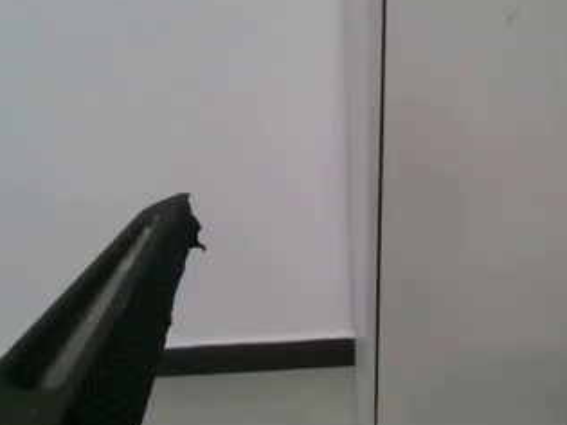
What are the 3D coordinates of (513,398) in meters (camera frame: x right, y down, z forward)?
(0.247, 0.202, 0.599)

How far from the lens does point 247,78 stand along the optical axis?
643 millimetres

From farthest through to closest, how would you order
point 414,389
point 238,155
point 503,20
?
point 238,155 > point 414,389 > point 503,20

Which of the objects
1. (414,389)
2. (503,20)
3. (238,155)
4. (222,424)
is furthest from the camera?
(222,424)

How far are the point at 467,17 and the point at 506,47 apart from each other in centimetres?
3.4

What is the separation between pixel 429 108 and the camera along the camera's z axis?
37.7 cm

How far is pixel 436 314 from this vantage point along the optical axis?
0.50 meters

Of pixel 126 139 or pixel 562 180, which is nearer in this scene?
pixel 562 180

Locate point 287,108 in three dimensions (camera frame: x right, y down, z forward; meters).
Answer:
(0.004, -0.114, 0.663)

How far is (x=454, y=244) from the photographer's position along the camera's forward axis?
1.480ft

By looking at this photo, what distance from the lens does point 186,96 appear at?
25.95 inches

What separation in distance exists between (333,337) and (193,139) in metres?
0.38

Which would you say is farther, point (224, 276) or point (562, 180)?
point (224, 276)

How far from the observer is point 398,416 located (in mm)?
608

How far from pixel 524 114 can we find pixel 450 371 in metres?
0.29

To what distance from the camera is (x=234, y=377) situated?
911 millimetres

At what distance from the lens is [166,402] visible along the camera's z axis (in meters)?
0.89

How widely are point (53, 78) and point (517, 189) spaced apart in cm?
48.5

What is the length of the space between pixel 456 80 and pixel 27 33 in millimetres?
451

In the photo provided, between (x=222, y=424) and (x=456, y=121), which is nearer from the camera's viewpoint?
(x=456, y=121)

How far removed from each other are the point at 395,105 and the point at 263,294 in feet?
1.64

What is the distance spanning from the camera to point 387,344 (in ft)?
1.73

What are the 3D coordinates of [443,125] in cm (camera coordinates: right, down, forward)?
(10.6, -5.8, 38.5)
